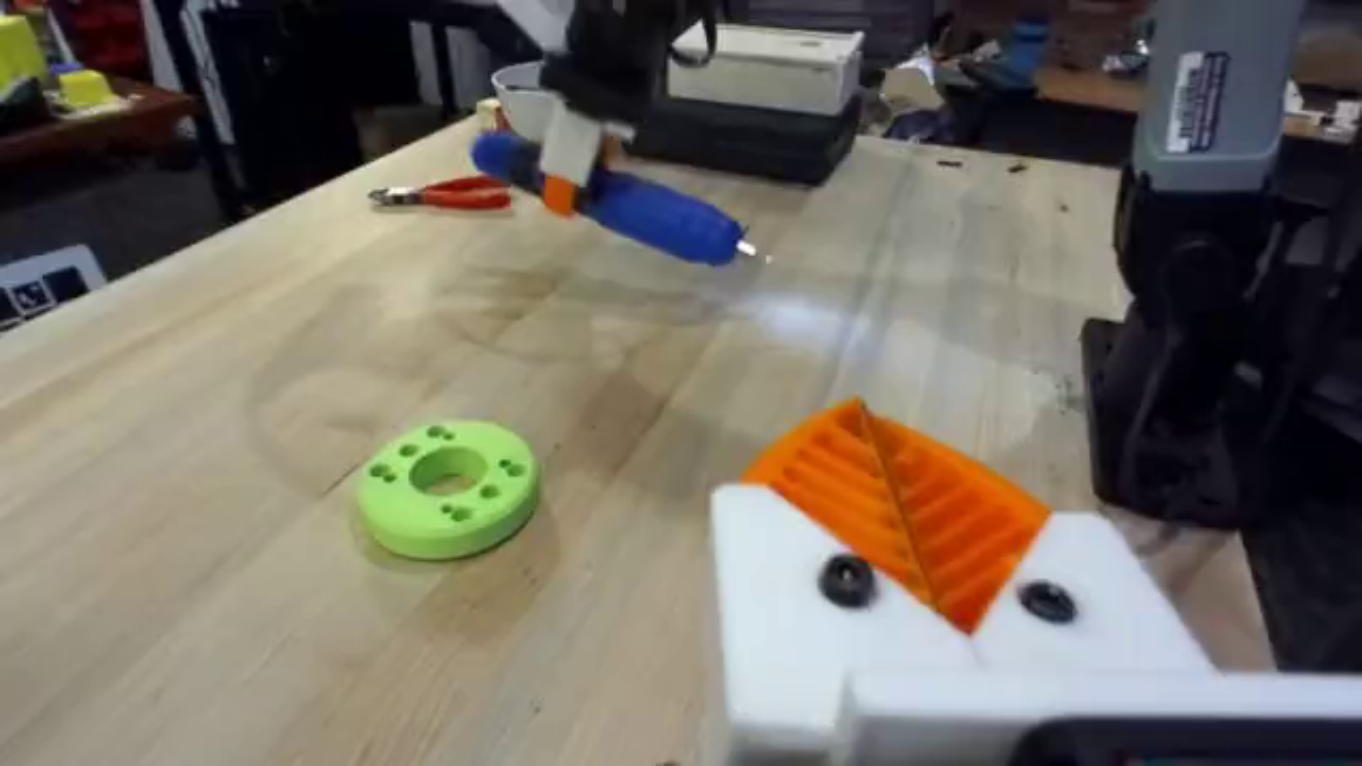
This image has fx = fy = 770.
Would you mind estimating how wide the green disc is (millimeters)? Return JSON.
=> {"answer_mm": 87}
